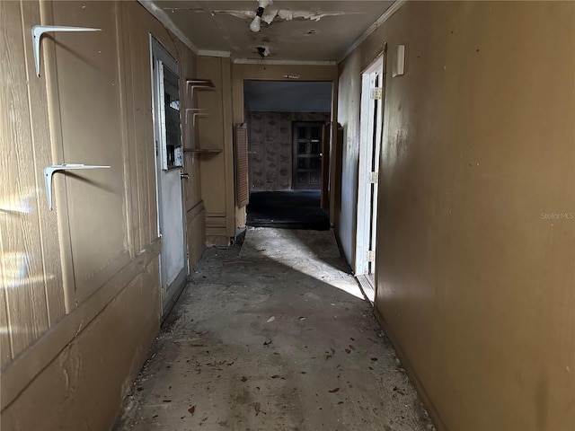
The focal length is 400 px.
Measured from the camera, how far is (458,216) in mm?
1587

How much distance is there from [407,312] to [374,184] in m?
1.62

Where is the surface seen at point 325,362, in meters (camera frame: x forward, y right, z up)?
(2.38, 0.23, -0.88)

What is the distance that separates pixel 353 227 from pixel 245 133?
216cm

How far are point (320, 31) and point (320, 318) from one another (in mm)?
2435

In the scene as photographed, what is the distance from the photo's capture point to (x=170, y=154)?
10.2 feet

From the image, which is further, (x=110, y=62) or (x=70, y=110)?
(x=110, y=62)

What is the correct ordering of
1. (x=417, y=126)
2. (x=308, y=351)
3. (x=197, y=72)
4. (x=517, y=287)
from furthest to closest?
(x=197, y=72)
(x=308, y=351)
(x=417, y=126)
(x=517, y=287)

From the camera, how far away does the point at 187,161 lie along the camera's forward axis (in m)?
3.96

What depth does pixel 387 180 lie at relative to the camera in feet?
8.86

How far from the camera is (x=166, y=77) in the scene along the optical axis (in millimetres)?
2982

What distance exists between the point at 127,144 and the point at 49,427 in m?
1.31

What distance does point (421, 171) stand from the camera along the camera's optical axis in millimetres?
2031

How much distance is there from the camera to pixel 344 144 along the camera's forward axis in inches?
179

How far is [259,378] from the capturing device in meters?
2.21

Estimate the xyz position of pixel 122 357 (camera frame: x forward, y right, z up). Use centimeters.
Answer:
(196, -81, -70)

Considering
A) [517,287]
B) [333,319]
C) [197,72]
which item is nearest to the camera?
[517,287]

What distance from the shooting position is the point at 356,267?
3.89 metres

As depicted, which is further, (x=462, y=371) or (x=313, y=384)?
(x=313, y=384)

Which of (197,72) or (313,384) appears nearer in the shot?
(313,384)

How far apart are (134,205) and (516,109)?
1810 mm

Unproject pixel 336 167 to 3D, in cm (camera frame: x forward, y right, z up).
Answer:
(503, 62, 60)

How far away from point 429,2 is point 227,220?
3530mm
